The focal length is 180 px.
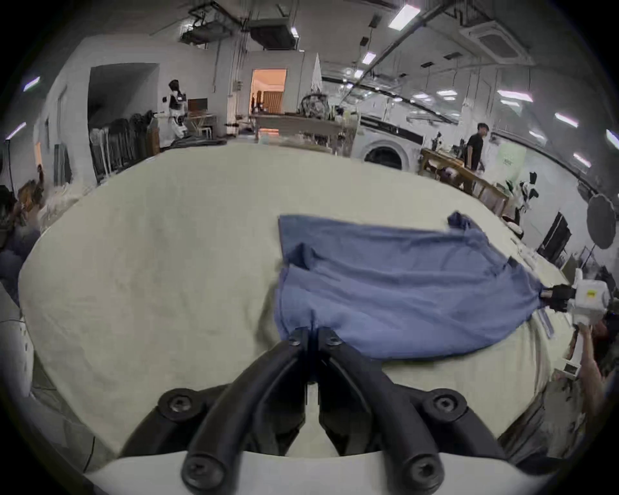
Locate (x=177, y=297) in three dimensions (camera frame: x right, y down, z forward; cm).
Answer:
(-15.4, 5.8, 17.4)

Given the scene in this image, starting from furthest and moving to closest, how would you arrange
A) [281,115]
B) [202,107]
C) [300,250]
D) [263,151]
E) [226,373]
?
[202,107] > [281,115] > [263,151] > [300,250] > [226,373]

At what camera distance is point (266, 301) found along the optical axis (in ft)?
0.650

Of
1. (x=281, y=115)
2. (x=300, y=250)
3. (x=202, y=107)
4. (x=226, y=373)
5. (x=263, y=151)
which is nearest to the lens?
(x=226, y=373)

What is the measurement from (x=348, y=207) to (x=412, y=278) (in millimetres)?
231

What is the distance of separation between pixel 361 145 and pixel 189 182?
4.413 feet

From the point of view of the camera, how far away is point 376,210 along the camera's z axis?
42.9 cm

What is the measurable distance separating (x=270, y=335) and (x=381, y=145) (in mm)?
1583

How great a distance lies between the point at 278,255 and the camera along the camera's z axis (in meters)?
0.255

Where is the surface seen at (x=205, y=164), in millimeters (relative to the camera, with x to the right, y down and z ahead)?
(-346, -277, 507)

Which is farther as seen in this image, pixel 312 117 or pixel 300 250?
pixel 312 117

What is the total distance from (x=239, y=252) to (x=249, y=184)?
9.56 inches

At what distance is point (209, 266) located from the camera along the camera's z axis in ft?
0.716

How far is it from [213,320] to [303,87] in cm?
663.8

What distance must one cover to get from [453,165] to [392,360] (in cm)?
193.1

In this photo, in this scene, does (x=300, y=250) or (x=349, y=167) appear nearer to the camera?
(x=300, y=250)

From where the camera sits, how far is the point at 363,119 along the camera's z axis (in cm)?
116.9

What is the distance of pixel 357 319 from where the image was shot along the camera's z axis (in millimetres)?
167

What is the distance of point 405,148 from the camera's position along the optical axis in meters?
1.259

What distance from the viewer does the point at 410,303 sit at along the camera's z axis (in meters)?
0.189

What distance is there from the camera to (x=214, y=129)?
4.390 meters

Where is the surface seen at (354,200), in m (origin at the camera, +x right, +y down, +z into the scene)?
(0.112, -0.120, 0.448)

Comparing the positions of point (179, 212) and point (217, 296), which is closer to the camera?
point (217, 296)
